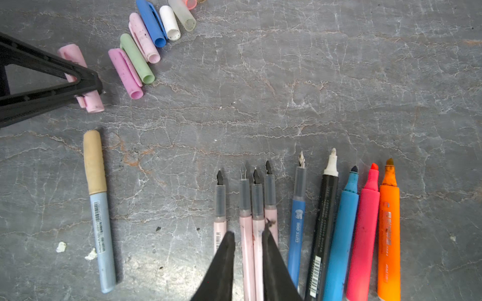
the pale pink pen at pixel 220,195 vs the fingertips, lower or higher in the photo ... higher
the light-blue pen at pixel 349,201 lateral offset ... right by 10 cm
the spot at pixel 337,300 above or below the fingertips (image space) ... below
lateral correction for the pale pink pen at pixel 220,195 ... left
